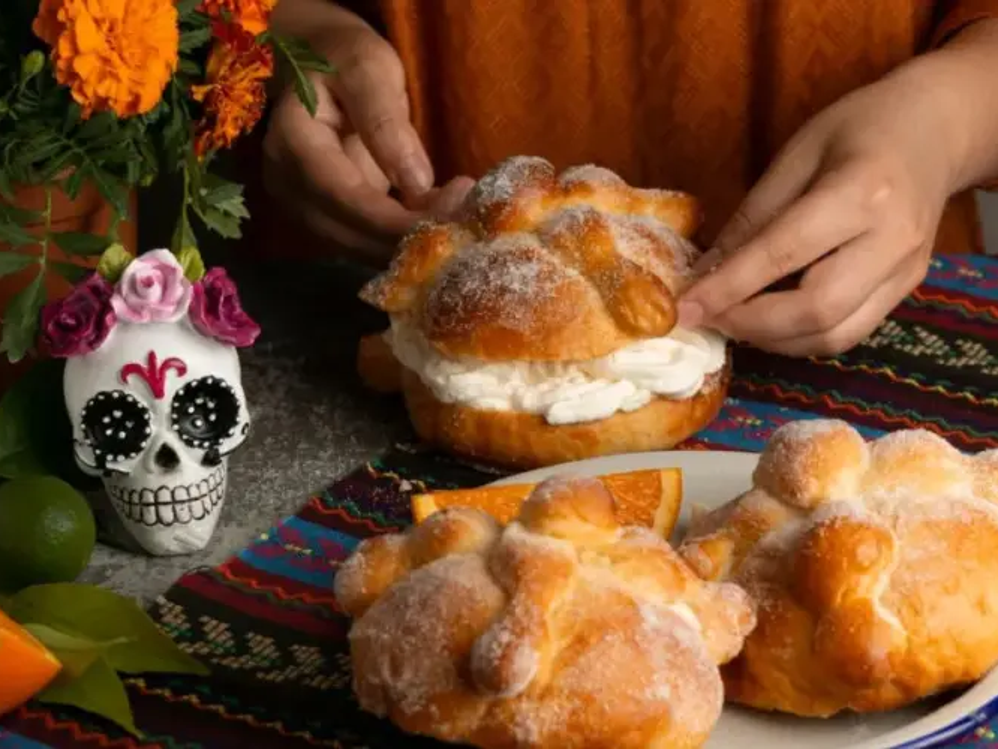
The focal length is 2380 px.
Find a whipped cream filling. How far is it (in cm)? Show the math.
Position in the image: (567, 378)
Endpoints: (405, 366), (723, 366)
Span in the image = 723 - 405 = 318 px
True span ~ 10.9 cm
Distance from the camera = focal length * true span / span in the image = 2380 * 10.9 / 318 = 81.6 cm
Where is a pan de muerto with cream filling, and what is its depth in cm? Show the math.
Position in the image: (549, 319)
Endpoints: (363, 343), (723, 337)
Span in the image = sqrt((723 - 363)**2 + (343 - 337)**2) = 360 px
True span ~ 12.4 cm
Distance from the camera = focal length * true span / span in the image = 2380 * 12.4 / 360 = 82.0 cm
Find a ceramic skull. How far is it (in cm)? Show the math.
Position in the image: (158, 394)
Endpoints: (146, 253), (170, 553)
Span in the image = sqrt((170 - 146)**2 + (553 - 253)**2) = 301 px
True span ~ 9.5 cm
Distance from the camera = focal length * true span / span in the image = 2380 * 9.5 / 301 = 75.1 cm
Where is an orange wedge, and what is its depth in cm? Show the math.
Position in the image: (625, 489)
Endpoints: (412, 501), (679, 498)
Span in the image = sqrt((679 - 412)**2 + (501 - 498)**2) = 267 px
True span ~ 8.4 cm
Distance from the camera = focal length * true span / span in the image = 2380 * 8.4 / 267 = 74.9 cm
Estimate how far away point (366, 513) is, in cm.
80.3
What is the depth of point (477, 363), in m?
0.82
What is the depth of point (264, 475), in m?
0.83
